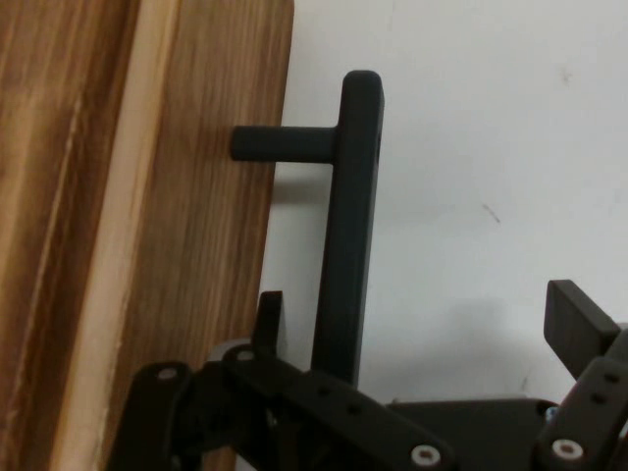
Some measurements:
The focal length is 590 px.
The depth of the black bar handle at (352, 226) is 18.6cm.
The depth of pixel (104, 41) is 15.8cm.
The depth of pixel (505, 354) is 23.8cm.
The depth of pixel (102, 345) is 13.2cm.
